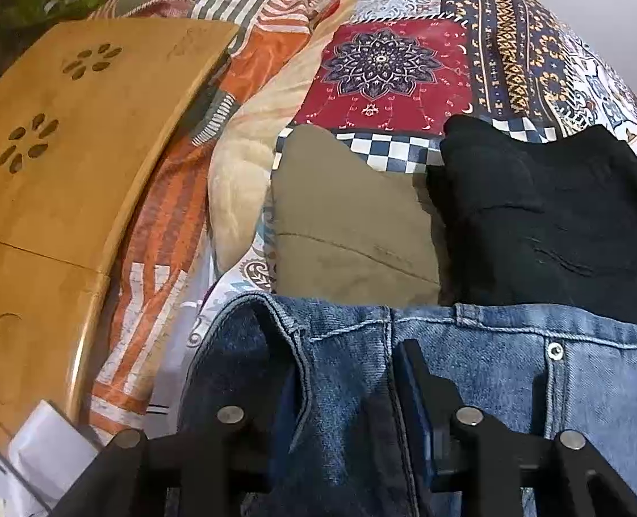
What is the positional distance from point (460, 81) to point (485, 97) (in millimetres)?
28

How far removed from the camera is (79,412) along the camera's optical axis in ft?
0.596

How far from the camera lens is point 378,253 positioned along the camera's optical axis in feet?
0.539

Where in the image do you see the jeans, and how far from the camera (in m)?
(633, 407), 0.092 m

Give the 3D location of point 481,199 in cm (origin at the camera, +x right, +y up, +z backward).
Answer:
(8.2, 3.0, -16.1)

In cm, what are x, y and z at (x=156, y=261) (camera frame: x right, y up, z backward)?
(-13.4, -0.2, -26.5)

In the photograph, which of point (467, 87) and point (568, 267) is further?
point (467, 87)

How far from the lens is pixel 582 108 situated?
0.986 ft

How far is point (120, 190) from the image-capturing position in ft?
0.805

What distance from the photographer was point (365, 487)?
9.4cm

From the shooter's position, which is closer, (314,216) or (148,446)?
(148,446)

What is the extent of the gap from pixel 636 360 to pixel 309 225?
0.163 meters

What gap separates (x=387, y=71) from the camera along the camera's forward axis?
0.970 ft

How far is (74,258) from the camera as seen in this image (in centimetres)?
21.5

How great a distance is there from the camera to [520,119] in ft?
0.848

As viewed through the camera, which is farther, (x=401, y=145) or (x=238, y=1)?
(x=238, y=1)

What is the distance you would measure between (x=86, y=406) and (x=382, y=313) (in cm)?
23.1

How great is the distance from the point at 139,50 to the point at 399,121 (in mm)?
320
